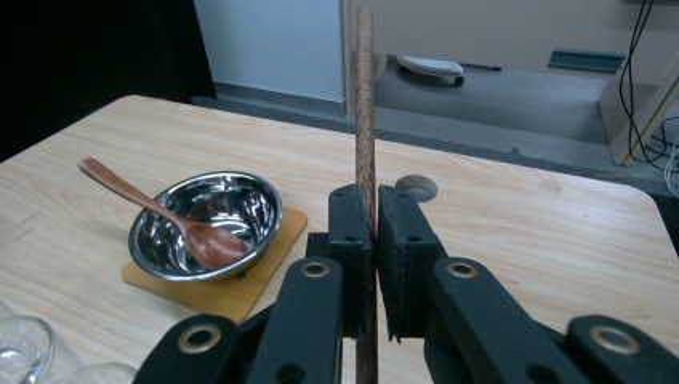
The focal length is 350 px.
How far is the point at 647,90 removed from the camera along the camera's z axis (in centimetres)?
119.7

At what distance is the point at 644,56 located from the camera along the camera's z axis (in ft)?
3.679

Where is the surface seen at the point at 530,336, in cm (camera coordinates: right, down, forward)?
(2.9, 2.2, 5.2)

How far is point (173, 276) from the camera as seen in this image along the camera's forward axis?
0.268 metres

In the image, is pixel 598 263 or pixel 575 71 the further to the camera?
pixel 575 71

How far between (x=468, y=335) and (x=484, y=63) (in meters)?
1.487

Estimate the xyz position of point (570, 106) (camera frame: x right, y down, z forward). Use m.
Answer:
(1.143, -0.420, 1.696)

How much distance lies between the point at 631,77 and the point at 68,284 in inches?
62.10

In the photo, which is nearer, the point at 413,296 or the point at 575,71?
the point at 413,296

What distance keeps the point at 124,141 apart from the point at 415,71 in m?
1.692

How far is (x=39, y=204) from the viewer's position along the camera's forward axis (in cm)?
41.5

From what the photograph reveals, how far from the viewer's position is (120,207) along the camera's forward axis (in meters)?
0.406

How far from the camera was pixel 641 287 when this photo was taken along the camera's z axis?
301 mm

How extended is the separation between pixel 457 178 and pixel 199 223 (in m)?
0.294

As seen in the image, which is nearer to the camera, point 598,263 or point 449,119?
point 598,263

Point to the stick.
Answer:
(364,103)

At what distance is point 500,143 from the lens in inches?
58.91

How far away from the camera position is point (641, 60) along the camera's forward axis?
3.704 ft
